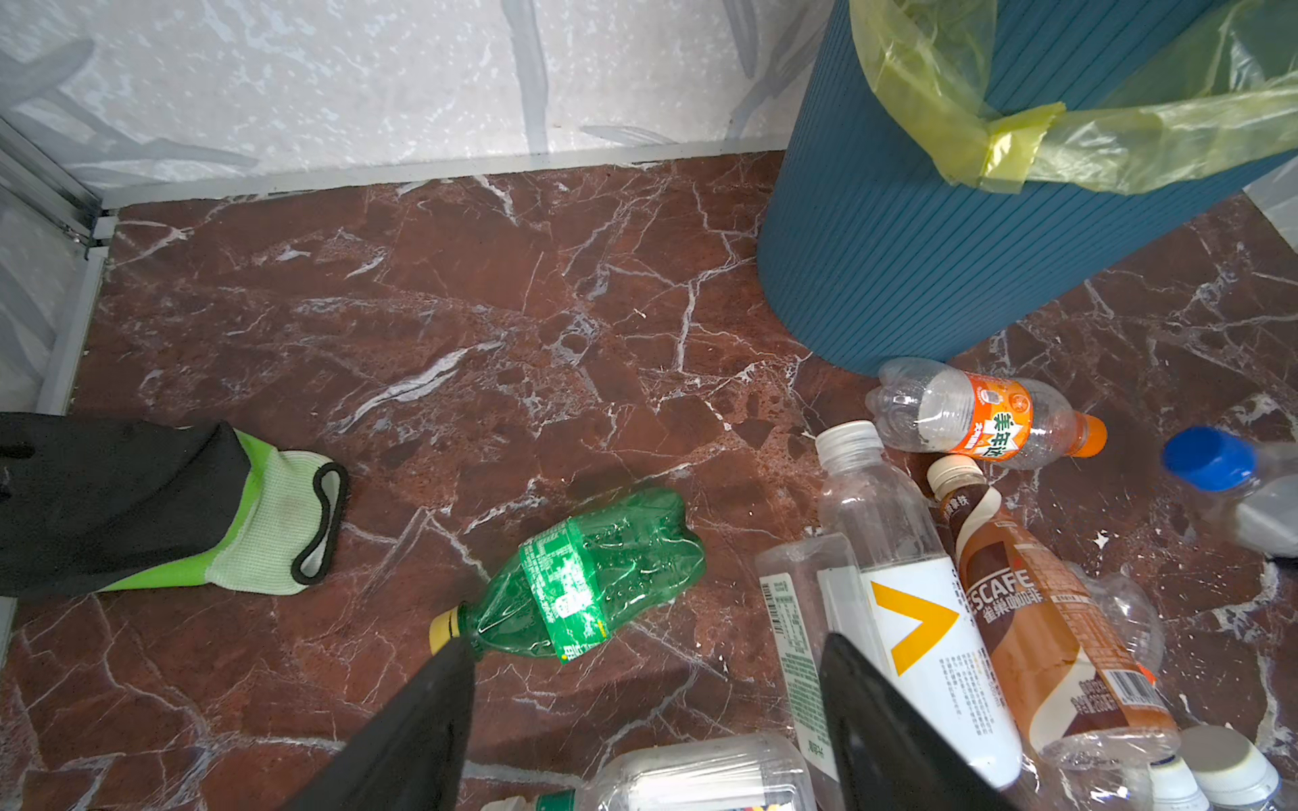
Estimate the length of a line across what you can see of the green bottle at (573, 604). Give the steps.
Actual size: about 6.8 cm
Opposite edges: (536, 536), (596, 645)
Apparent size = sqrt((596 - 536)^2 + (645 - 536)^2) = 124 px
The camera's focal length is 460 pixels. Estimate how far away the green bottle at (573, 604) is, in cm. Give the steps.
Distance = focal length * actual size / apparent size = 460 * 6.8 / 124 = 25.2 cm
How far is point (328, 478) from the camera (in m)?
0.291
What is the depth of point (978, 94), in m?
0.181
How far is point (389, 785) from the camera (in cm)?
6.5
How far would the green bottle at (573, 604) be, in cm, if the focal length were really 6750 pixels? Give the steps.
Distance = focal length * actual size / apparent size = 6750 * 6.8 / 124 = 370.2 cm
